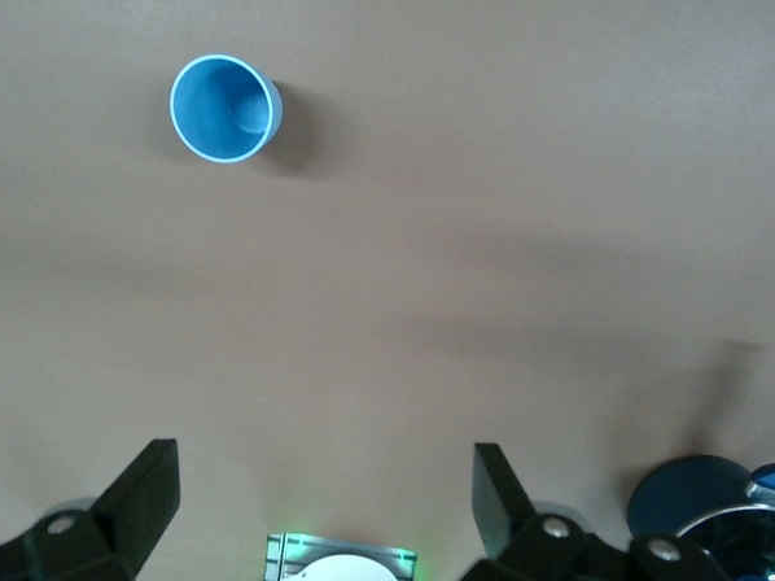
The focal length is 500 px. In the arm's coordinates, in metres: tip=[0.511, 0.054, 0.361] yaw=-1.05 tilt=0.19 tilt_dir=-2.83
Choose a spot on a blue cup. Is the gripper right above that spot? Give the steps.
Blue cup: at (226, 106)
Where the gripper would land: (363, 224)
Gap right in the image ≈ -0.127 m
Gap up in the image ≈ 0.114 m
Image right, in the arm's axes = (cos(yaw), sin(yaw)) = (cos(-1.05), sin(-1.05)) = (0.498, -0.867)
Image up, in the arm's axes = (-sin(yaw), cos(yaw)) = (0.867, 0.498)
Move = gap right * image right + gap up * image up = -0.127 * (0.498, -0.867) + 0.114 * (0.867, 0.498) = (0.036, 0.167) m
New position = tip + move = (0.511, 0.054) + (0.036, 0.167) = (0.547, 0.221) m
Length of the move = sqrt(0.036^2 + 0.167^2) = 0.171 m
Lined up (within 0.02 m)? 0.171 >= 0.02, so no
